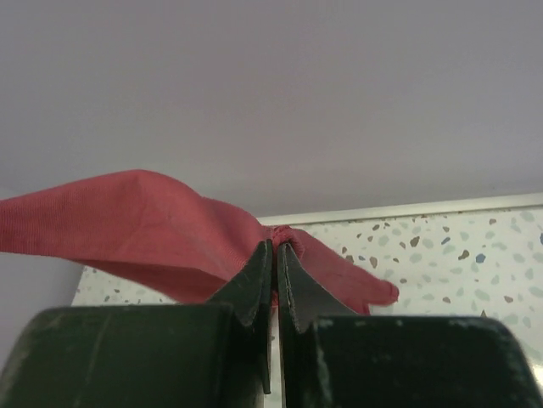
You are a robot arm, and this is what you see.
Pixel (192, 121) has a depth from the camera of 17.6 in.
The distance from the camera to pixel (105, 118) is 18.1 in.
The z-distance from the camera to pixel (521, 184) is 19.8 in.
